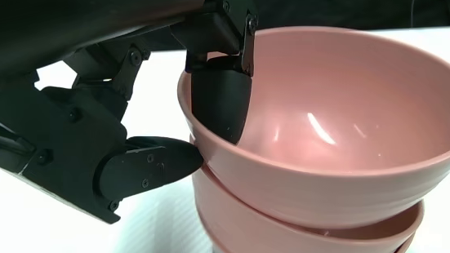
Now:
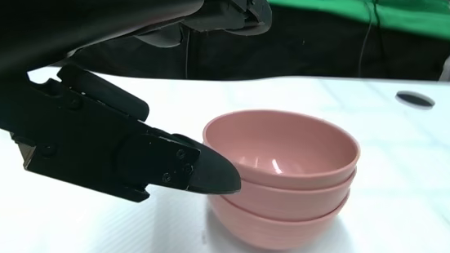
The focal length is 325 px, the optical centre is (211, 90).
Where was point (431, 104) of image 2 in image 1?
out of view
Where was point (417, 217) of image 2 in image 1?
out of view
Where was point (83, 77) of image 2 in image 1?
on the gripper
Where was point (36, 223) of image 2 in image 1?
[17, 240]
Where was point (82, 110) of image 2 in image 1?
on the gripper
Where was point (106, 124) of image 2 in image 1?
on the gripper
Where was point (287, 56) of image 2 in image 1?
[323, 9]
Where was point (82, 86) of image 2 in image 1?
on the gripper
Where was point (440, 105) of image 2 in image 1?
out of view
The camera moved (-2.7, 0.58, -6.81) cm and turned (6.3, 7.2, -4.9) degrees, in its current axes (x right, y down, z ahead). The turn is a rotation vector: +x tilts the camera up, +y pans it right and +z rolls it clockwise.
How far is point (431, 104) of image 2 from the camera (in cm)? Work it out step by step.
Match in image 1: out of view, so can't triangulate
Estimated depth ≈ 53.4 cm
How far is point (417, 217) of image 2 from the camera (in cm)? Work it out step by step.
Match in image 1: out of view, so can't triangulate
Estimated depth ≈ 29.8 cm
